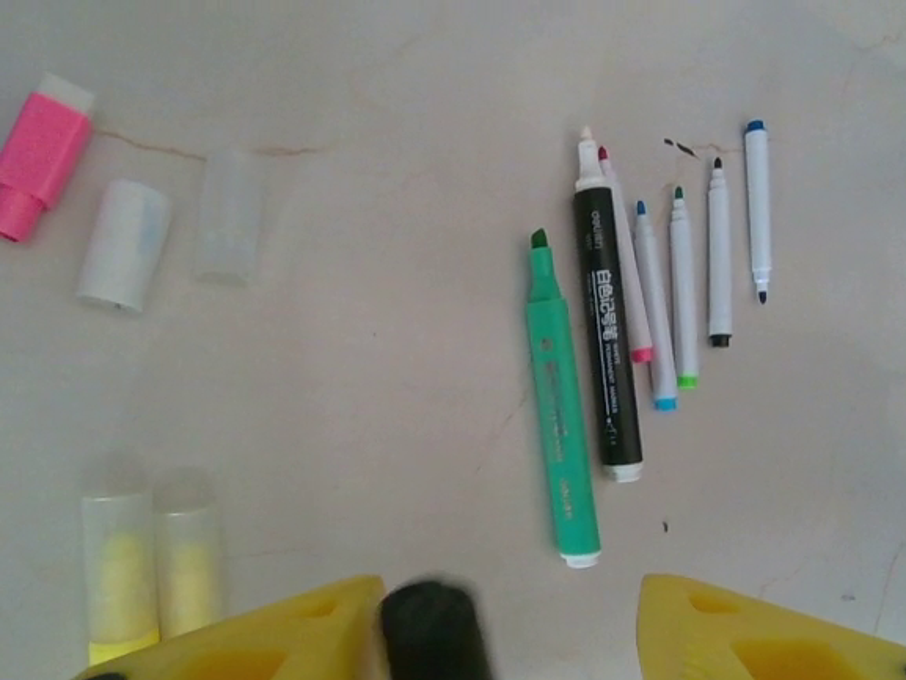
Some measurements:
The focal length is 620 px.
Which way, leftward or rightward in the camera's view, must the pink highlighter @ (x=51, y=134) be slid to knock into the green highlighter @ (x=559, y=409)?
rightward

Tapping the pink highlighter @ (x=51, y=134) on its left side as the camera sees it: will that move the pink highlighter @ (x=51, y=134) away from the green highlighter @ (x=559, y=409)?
no

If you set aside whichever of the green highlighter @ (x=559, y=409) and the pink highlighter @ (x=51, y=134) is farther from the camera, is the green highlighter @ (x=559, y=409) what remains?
no

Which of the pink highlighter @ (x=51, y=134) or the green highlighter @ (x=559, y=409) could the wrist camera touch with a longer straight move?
the green highlighter

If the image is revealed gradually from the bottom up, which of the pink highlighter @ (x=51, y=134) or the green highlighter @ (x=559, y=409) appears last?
the pink highlighter

